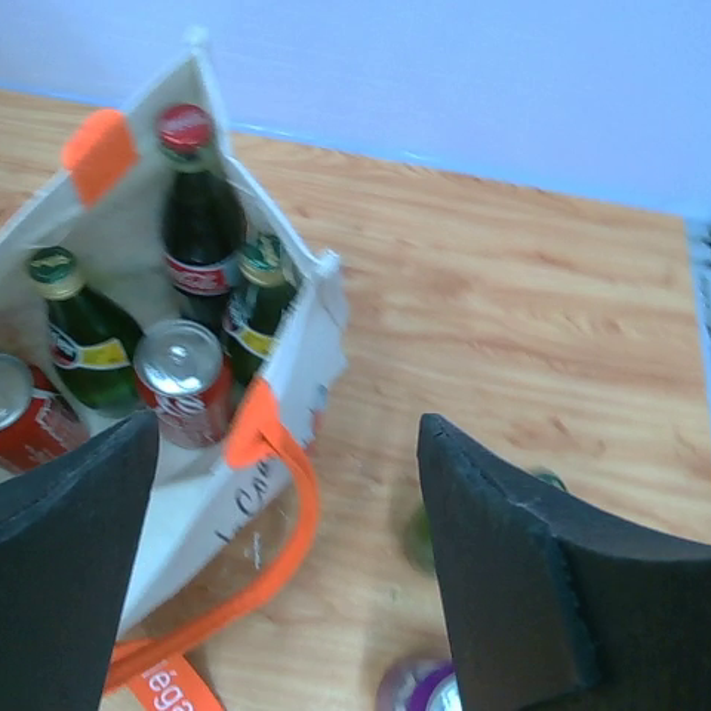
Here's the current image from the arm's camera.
If the purple can @ <415, 685> were moved across to the opposite side of the gripper, which way would it go in the image, right or left?
(A) left
(B) right
A
Going straight to the purple can @ <415, 685> from the red can @ <8, 411>, does the wrist move toward the image's left or right side?
(A) right
(B) left
A
Approaching the red cap @ <185, 126> to sweep it over to the red can @ <8, 411>: come at it from the left or right, in camera terms?
(A) right
(B) left
A
If the camera panned left, would the bottle @ <94, 334>'s distance from the centre of the view grow?
(A) no
(B) yes
A
If x were measured rightward from the left edge, which of the bottle @ <94, 334> and the image centre would have the higher x, the object or the centre?
(A) the object
(B) the centre
B
If the red cap @ <185, 126> slid a bit rightward in the camera's view, would the room between it and the gripper become larger or smaller?
(A) larger
(B) smaller
B
